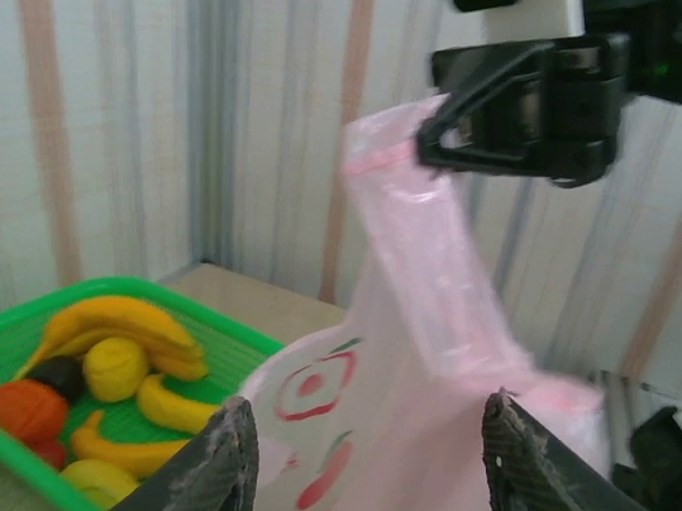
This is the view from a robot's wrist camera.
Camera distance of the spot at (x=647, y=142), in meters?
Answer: Approx. 0.643 m.
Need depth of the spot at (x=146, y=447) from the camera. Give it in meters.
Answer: Approx. 0.504 m.
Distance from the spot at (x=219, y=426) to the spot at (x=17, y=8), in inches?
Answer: Approx. 26.3 in.
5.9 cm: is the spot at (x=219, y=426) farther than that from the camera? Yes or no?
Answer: Yes.
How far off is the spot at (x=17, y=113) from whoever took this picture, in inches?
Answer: Approx. 23.4 in.
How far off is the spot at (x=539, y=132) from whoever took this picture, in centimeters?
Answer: Approx. 24.2 cm.
